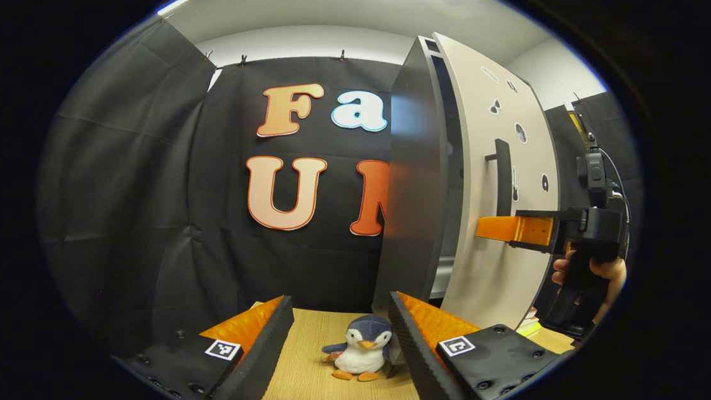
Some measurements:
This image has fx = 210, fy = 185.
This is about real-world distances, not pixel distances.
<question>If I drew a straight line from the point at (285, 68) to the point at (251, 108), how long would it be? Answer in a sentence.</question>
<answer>Measured in 3D, the distance from the point at (285, 68) to the point at (251, 108) is 30.4 cm.</answer>
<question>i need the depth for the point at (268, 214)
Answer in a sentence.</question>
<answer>Relative to the camera, the point at (268, 214) sits at a depth of 69.2 cm.</answer>
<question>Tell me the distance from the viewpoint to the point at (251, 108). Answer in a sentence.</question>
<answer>In camera coordinates, the point at (251, 108) has a depth of 71.1 cm.</answer>
